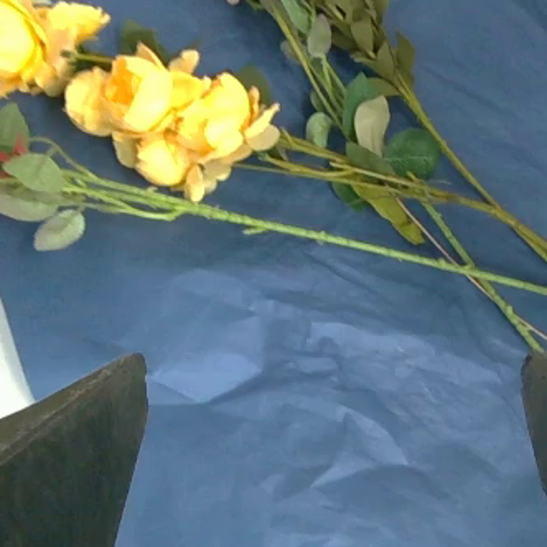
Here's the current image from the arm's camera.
How far is the fingertip position from the blue paper @ (338, 519) (mm)?
Answer:
234 millimeters.
is the yellow rose @ (18, 42) left of the jaws
Answer:
Yes.
Would the gripper still be short of the yellow rose @ (18, 42) after advancing 510 millimeters in the direction it points?
Answer:
No.
